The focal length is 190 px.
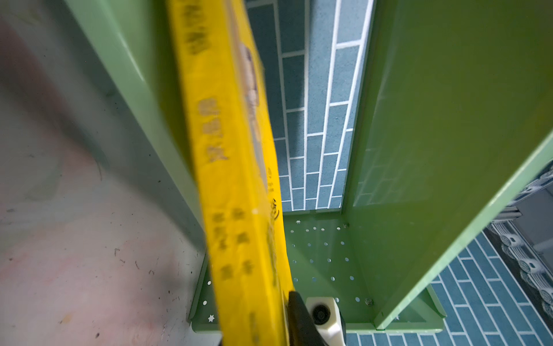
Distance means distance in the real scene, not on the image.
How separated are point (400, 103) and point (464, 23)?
0.229ft

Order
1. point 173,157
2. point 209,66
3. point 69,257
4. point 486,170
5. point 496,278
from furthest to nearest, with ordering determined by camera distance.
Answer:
point 496,278 → point 69,257 → point 486,170 → point 173,157 → point 209,66

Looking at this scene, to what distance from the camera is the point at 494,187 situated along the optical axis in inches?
3.80

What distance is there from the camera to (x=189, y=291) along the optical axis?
0.301m

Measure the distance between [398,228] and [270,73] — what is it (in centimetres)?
28.9

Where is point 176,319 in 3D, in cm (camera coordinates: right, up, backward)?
(-12.8, -16.9, -26.5)

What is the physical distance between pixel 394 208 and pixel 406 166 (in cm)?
4.6

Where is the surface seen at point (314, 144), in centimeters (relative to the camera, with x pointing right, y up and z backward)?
(10.6, 9.3, -45.4)

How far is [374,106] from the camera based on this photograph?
0.232m

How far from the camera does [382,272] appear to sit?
9.31 inches

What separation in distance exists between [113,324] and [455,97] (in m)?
0.313

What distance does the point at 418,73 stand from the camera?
150mm

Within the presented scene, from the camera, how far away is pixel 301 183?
1.885ft

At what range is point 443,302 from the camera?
1.946 feet

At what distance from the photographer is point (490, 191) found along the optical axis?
9.9 cm

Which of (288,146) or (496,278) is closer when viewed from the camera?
(288,146)

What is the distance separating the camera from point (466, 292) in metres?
0.598

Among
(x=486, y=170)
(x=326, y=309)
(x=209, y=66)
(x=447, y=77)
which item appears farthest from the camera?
(x=326, y=309)

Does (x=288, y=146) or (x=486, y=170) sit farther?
(x=288, y=146)

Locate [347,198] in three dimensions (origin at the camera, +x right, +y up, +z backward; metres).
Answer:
(0.149, -0.020, -0.371)

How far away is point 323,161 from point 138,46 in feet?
1.572

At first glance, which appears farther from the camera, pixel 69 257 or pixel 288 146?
pixel 288 146

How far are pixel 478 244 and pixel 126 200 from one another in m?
1.003
